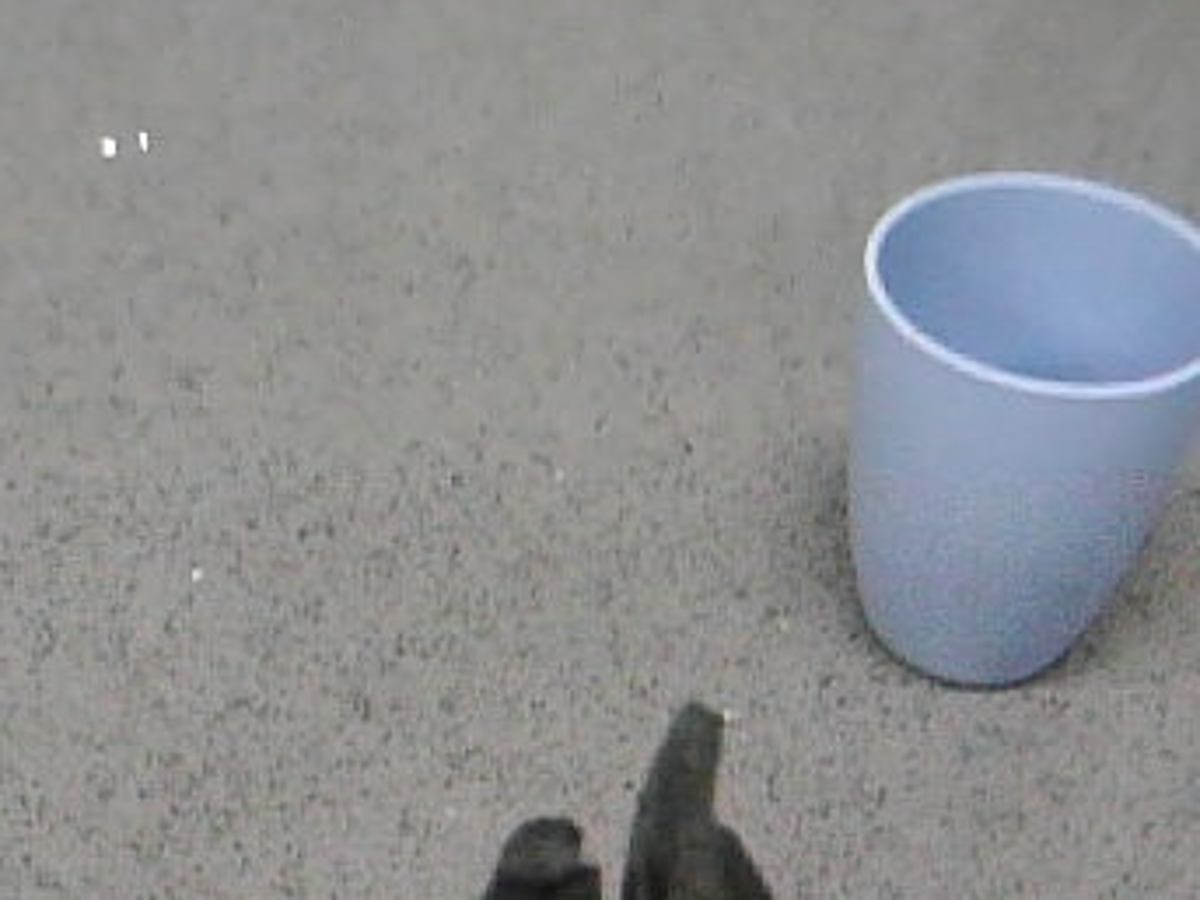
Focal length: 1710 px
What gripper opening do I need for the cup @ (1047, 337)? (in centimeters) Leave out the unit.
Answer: 7.3
